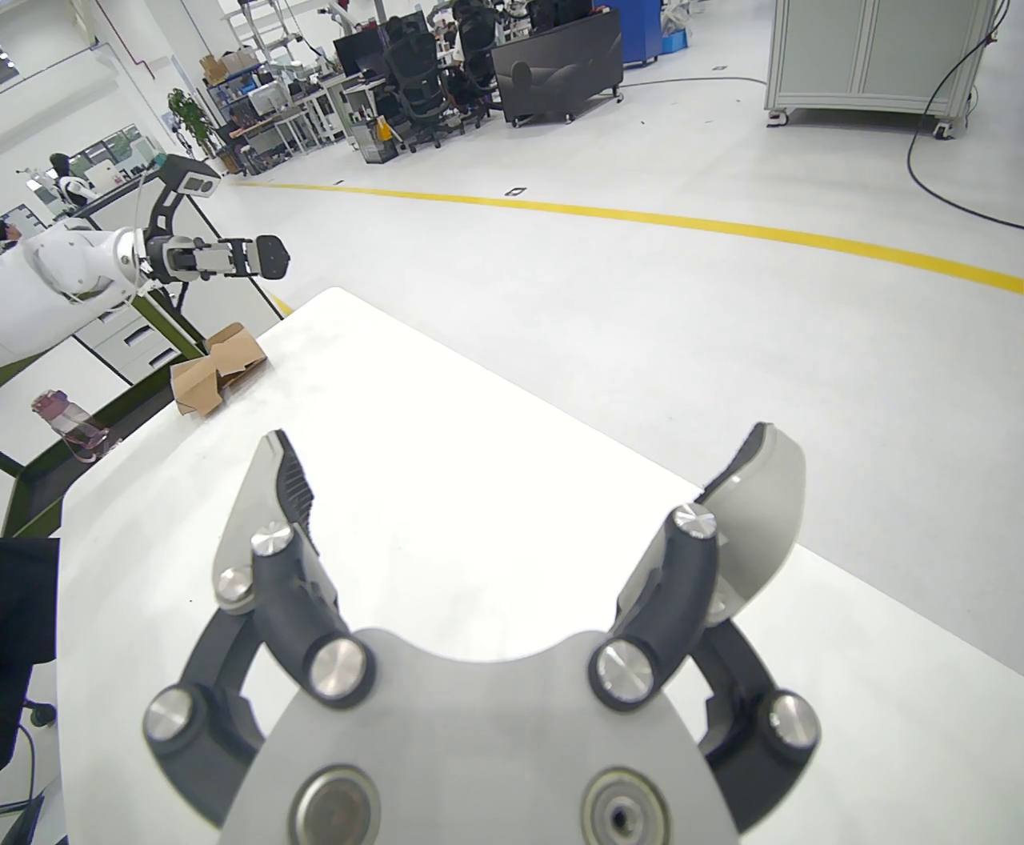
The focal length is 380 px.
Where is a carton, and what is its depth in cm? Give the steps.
Location: (197, 382)
Edge pixels: (176, 400), (255, 340)
Size in pixels = √((255 − 176)² + (400 − 340)²) = 99 px
Actual size ≈ 14.6 cm
Depth = focal length × actual size / size in pixels = 380 × 14.6 / 99 = 56.0 cm
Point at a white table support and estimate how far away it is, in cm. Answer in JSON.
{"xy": [478, 523], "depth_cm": 34.4}
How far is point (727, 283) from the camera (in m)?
1.374
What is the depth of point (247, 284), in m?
1.377
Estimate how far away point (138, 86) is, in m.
3.792
